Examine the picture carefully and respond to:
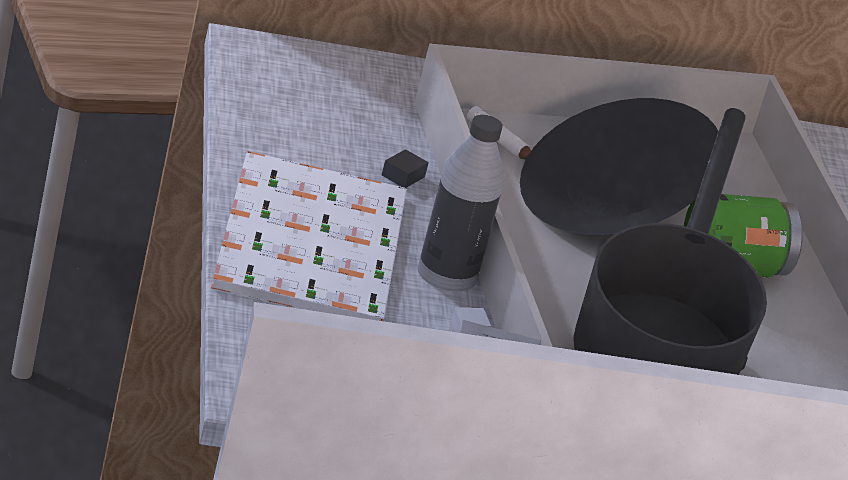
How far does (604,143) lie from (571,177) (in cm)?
5.9

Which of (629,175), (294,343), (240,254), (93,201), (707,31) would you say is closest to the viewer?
(294,343)

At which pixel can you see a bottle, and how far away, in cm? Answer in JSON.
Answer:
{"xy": [464, 209], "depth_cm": 301.0}

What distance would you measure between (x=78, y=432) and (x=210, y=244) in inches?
45.77

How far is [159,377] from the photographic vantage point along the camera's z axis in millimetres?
3744

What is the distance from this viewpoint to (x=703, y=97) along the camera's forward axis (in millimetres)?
3421

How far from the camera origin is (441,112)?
325.7cm

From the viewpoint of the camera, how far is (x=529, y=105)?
338.1cm

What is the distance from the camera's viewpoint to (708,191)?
3046 millimetres

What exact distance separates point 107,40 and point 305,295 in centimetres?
121.1

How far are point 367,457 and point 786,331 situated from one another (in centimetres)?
73.7

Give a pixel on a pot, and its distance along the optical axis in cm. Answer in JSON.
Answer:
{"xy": [676, 285], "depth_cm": 305.9}

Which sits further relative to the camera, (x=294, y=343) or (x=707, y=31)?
(x=707, y=31)

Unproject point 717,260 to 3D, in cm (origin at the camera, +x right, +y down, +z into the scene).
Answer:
(28.7, 2.0, 302.1)

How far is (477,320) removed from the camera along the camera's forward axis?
2973mm

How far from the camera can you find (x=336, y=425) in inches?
98.61

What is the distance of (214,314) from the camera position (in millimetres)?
2937

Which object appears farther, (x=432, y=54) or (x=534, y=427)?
(x=432, y=54)

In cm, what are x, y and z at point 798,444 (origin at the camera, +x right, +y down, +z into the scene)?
(30.7, 16.8, 254.0)
